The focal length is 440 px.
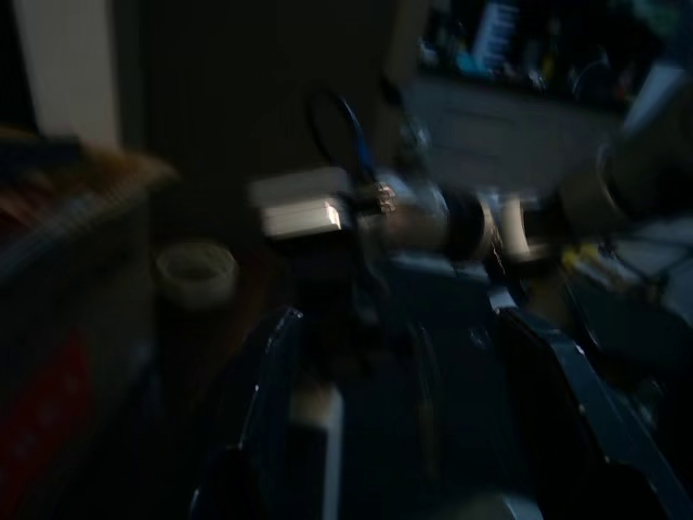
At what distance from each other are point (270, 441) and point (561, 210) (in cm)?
36.2

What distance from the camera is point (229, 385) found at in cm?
7.9

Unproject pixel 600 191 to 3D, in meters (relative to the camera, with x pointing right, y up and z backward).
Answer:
(0.191, 0.054, -0.335)

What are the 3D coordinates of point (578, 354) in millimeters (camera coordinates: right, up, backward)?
(44, -18, -84)

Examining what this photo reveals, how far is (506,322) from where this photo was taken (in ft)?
0.361

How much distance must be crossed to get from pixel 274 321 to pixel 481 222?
30.8 cm

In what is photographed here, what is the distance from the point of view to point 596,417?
69 mm

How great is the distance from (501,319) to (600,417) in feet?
0.158

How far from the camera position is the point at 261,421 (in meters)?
0.072

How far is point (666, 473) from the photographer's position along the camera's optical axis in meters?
0.067

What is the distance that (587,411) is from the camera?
2.75 inches

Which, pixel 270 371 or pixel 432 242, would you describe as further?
pixel 432 242

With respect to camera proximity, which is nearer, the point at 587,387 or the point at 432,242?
the point at 587,387

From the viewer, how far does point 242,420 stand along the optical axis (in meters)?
0.071

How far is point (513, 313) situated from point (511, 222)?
0.973 feet

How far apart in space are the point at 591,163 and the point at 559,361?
326 millimetres

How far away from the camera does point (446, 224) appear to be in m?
0.352

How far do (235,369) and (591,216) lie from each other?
1.127 ft

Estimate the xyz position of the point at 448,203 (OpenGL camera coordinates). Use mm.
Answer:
(80, 47, -360)

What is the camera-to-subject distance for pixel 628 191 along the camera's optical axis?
0.317 meters
